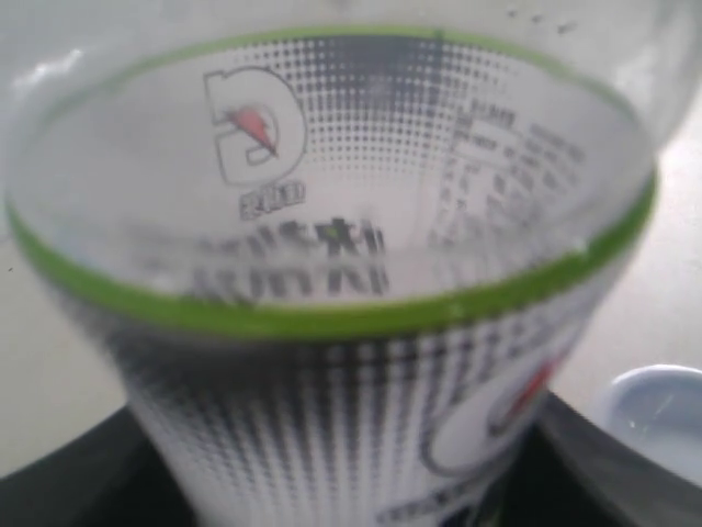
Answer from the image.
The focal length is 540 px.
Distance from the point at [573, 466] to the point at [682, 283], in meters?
About 0.173 m

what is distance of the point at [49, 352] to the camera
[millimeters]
About 238 mm

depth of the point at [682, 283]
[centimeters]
About 21.3 cm

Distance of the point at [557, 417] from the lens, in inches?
About 3.4 in

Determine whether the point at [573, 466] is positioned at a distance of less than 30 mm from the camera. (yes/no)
No

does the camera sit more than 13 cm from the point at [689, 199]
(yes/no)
Yes

